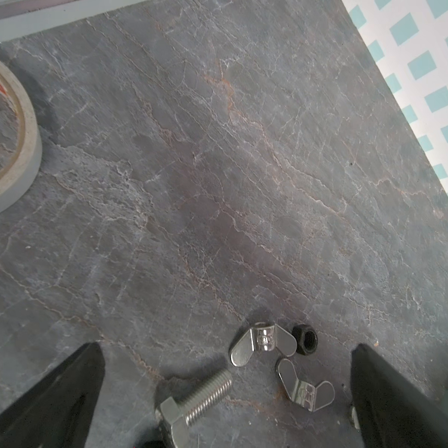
(1) First claim: the shiny silver hex-head bolt located at (180, 414) is not nearer the camera than the black nut located at (304, 333). Second claim: the black nut located at (304, 333) is not nearer the camera than the shiny silver hex-head bolt located at (180, 414). Which is accurate, the first claim or the second claim?
Solution: the second claim
(2) If the picture were rotated 90 degrees clockwise, would the shiny silver hex-head bolt located at (180, 414) appear above or below the black nut located at (304, 333)?
Solution: above
(3) Placing a thin print of this photo face up on a lightbox and looking down, which side would the black nut located at (304, 333) appear on: right or left?
Solution: right
(4) Would the black nut located at (304, 333) take up more of the picture if it were relocated to the shiny silver hex-head bolt located at (180, 414)'s position?
Solution: yes
